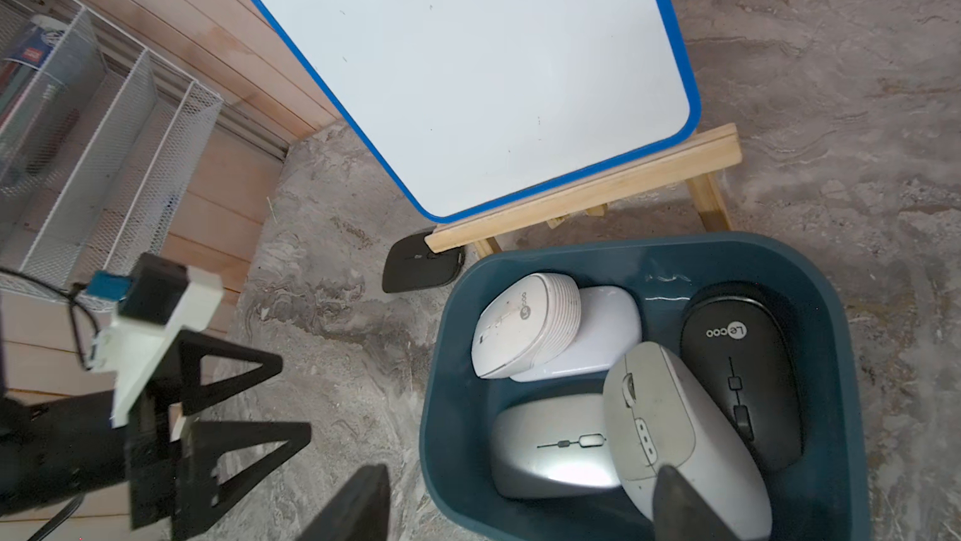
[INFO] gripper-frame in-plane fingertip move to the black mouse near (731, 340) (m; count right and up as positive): +0.121, -0.068
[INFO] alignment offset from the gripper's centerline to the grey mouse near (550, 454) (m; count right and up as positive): +0.019, -0.154
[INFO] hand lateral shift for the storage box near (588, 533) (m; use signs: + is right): +0.040
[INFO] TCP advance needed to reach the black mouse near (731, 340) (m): 0.135
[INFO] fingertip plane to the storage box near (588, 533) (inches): 3.6
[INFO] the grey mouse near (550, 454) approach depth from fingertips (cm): 13.2
